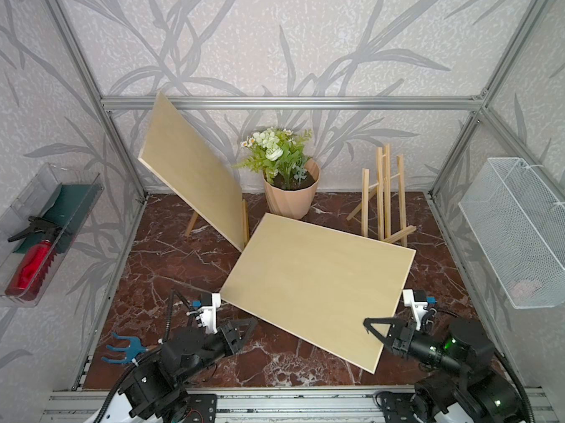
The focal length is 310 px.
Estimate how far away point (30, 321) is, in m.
0.72
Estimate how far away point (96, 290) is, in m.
0.98
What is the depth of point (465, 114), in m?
1.01
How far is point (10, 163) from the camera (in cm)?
66.1
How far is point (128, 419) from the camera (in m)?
0.53
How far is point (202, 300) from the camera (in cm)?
69.5
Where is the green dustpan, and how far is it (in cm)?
(65, 214), 72.6 cm
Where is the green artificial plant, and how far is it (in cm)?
(282, 154), 93.2 cm
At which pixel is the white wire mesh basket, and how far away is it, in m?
(549, 259), 0.616 m
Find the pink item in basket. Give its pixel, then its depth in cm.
(521, 289), 72.7 cm
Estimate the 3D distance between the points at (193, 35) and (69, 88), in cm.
37.2
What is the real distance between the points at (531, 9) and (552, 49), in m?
0.12
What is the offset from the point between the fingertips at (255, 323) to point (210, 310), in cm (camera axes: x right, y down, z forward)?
-9.7, -4.6, -4.6
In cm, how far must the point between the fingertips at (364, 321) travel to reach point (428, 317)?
13.1
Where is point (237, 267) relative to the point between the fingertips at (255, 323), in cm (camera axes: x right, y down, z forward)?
-6.2, -11.0, 16.4
